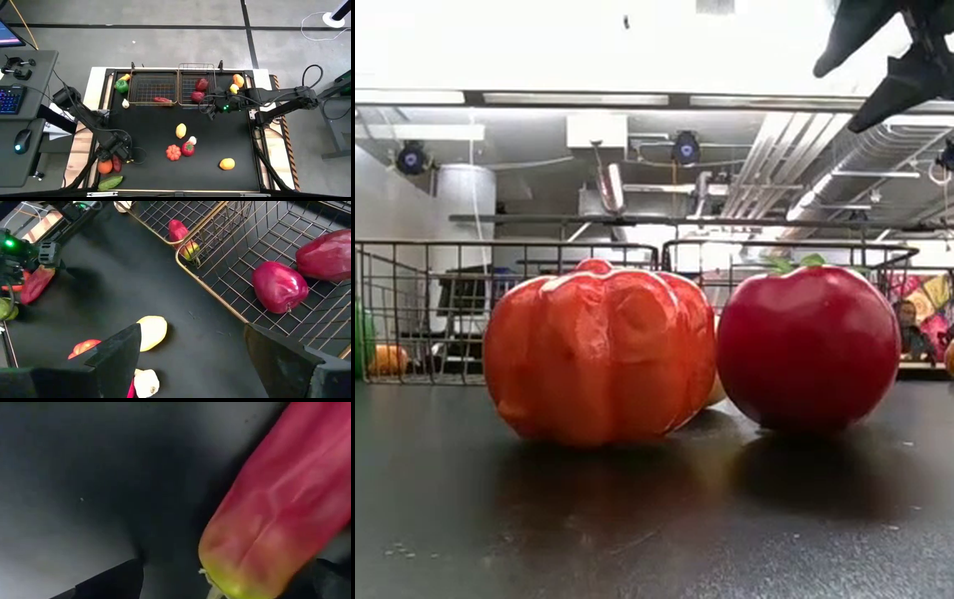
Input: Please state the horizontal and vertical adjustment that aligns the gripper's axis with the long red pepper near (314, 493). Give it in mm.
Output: Translate 27 mm to the right and 40 mm up.
